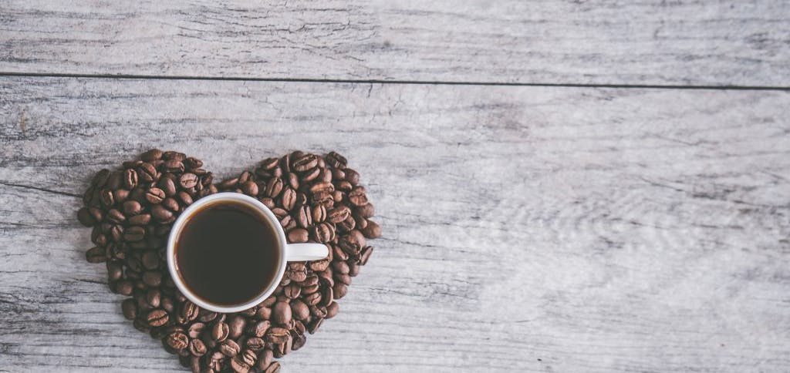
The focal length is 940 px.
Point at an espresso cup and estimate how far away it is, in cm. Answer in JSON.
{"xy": [206, 232], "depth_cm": 49.0}
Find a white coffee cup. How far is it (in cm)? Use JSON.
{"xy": [281, 246], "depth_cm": 47.9}
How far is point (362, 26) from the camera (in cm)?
53.4
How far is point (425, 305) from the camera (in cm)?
53.8
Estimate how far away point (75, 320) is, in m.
0.526
